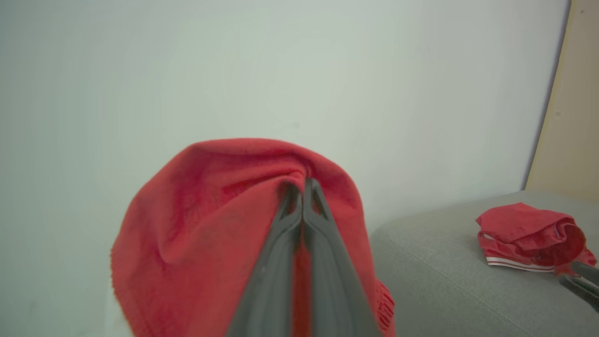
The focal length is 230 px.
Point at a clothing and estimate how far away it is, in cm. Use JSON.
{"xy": [531, 238], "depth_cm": 41.5}
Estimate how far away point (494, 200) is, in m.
0.83
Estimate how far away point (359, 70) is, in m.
0.63
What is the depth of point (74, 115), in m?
0.42
